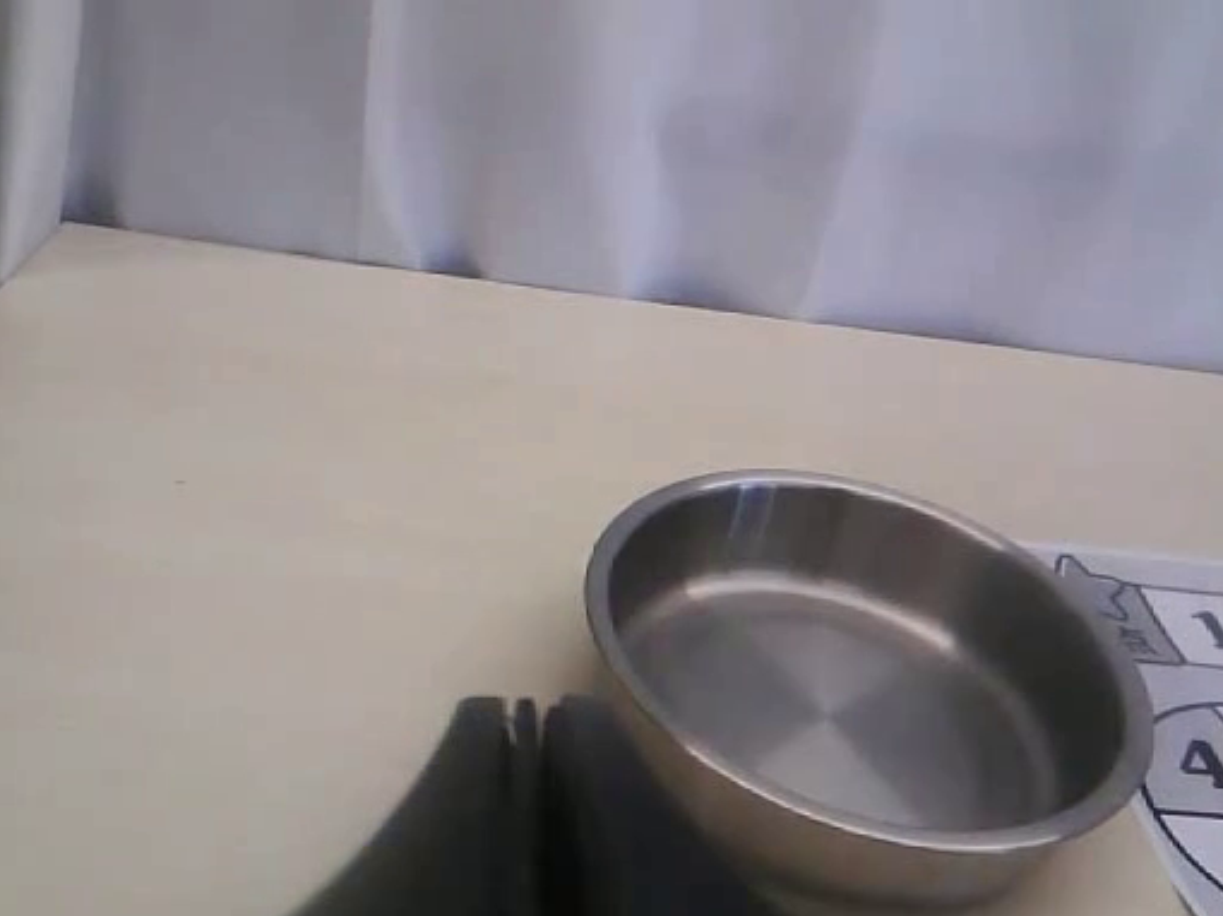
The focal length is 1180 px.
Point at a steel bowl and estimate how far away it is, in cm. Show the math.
Position in the image: (616, 652)
Endpoints: (587, 608), (1141, 776)
Apparent span = sqrt((1141 - 587)**2 + (776 - 608)**2) = 579 px
Actual span ~ 16.7 cm
Depth = focal length * actual span / apparent span = 1180 * 16.7 / 579 = 34.0 cm
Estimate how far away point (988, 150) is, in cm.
62.4
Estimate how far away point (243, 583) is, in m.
0.43
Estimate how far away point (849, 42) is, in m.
0.59
